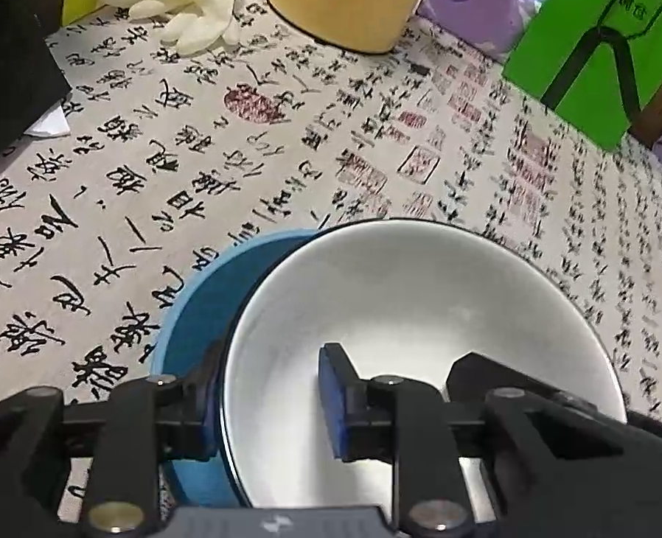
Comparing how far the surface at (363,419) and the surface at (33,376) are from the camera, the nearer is the surface at (363,419).
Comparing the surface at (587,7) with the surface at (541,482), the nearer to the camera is the surface at (541,482).
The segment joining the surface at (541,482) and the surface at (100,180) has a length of 27.7 cm.
